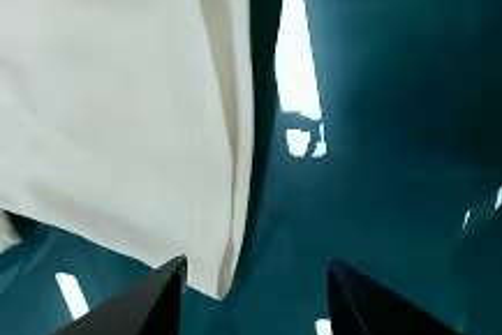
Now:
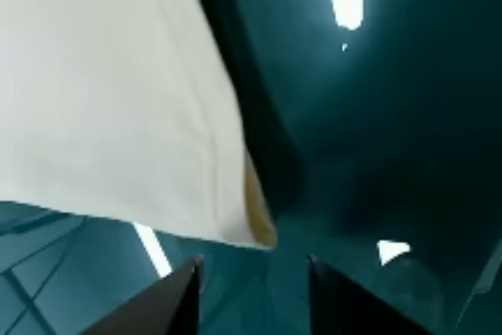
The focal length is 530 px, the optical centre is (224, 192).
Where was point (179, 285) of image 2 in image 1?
on the gripper
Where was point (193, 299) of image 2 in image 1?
on the gripper
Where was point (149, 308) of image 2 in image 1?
on the gripper
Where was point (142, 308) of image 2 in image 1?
on the gripper
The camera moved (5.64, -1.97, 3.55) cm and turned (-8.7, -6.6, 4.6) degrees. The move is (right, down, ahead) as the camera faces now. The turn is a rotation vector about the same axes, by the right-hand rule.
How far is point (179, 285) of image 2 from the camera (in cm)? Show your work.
In image 1: it moves with the camera, so can't triangulate
Estimated depth ≈ 14.0 cm
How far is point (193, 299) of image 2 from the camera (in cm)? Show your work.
In image 1: it moves with the camera, so can't triangulate
Estimated depth ≈ 14.8 cm
